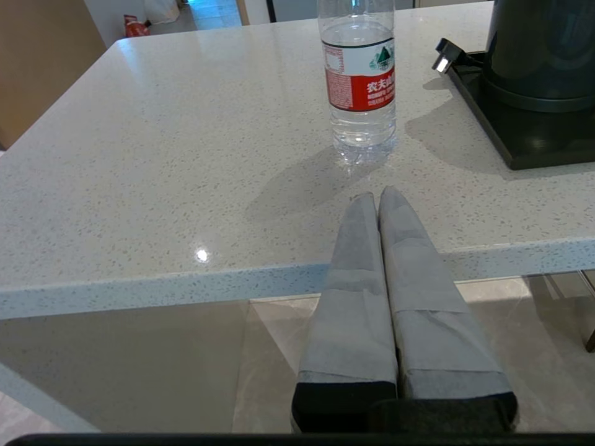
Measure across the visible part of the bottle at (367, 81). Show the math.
Physical span ≈ 5.7 cm
Edges: (327, 81), (394, 81)
Span in pixels = 394 - 327 = 67 px
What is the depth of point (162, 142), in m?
0.45
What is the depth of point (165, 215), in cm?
36.2
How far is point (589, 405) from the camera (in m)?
1.03
